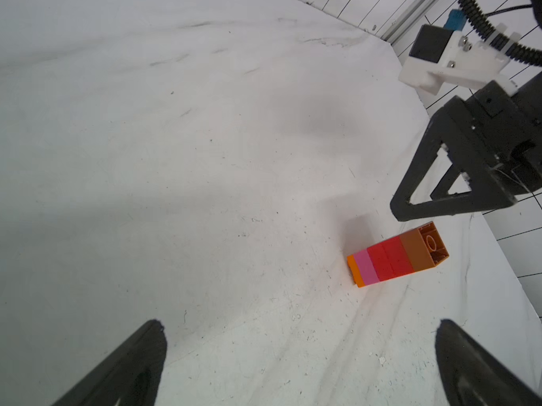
Are my fingertips within 6.7 cm of the joined red-and-orange block at <412, 251>? (Y/N) N
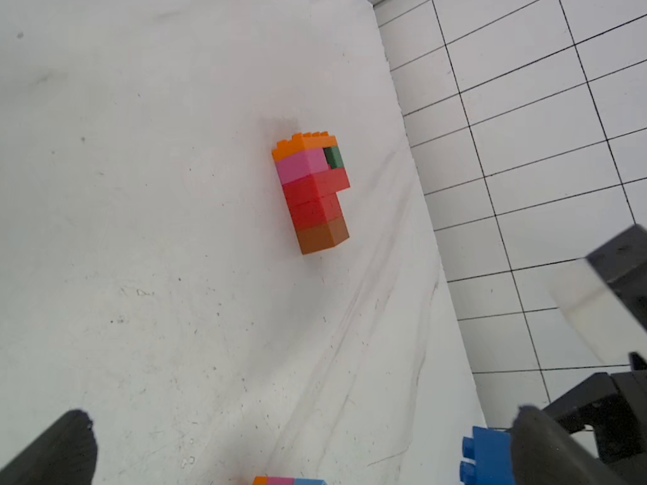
Are my fingertips within 30 cm of the small blue lego brick at <484, 473>? (Y/N) Y
